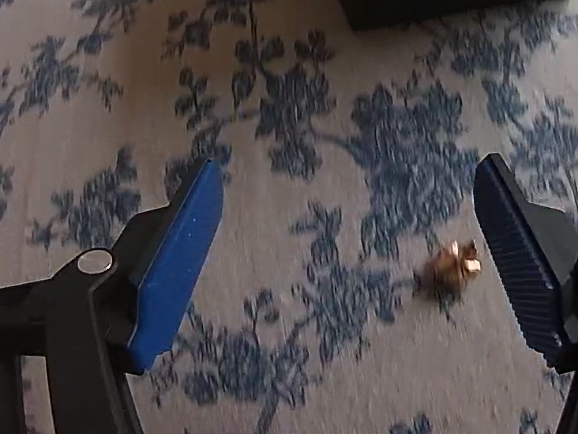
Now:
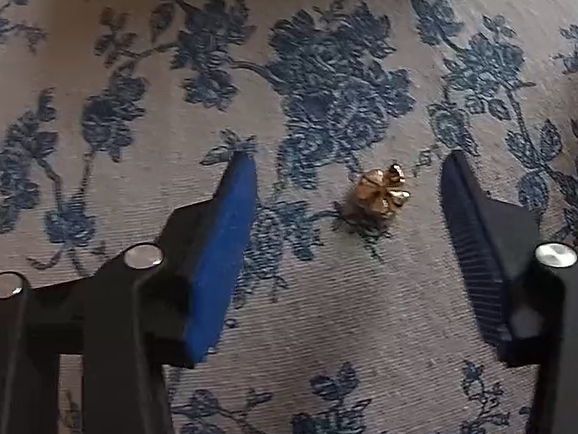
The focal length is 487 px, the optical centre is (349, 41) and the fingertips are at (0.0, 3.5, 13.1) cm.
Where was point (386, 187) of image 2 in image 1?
[462, 259]
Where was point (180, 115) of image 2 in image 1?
[267, 184]
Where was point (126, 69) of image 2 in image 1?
[209, 133]
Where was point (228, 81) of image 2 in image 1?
[313, 152]
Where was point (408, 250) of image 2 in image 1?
[478, 315]
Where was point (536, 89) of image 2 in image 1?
out of view
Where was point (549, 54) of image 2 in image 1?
out of view
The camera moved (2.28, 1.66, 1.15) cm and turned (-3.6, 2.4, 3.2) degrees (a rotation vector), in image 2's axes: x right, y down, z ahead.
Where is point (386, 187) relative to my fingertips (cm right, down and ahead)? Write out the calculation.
In image 1: (462, 259)
Lens distortion: too large to triangulate
Depth ≈ 13.3 cm
Right of the camera = (x - centre x) · depth / focal length = (386 - 349) · 13.3 / 487 = 1.0 cm
Down from the camera = (y - centre y) · depth / focal length = (187 - 41) · 13.3 / 487 = 4.0 cm
From the fingertips = (right, down, depth) - fingertips = (1.0, 4.0, 13.3) - (0.0, 3.5, 13.1) = (1.0, 0.5, 0.2) cm
Between the fingers? yes
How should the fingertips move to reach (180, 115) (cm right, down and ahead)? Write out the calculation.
In image 1: (267, 184)
Lens distortion: too large to triangulate
Depth ≈ 15.2 cm
Right of the camera ≈ -5.6 cm
Down from the camera ≈ 2.4 cm
From the fingertips = (right, down, depth) - fingertips = (-5.6, 2.4, 15.2) - (0.0, 3.5, 13.1) = (-5.6, -1.1, 2.1) cm
Between the fingers? no
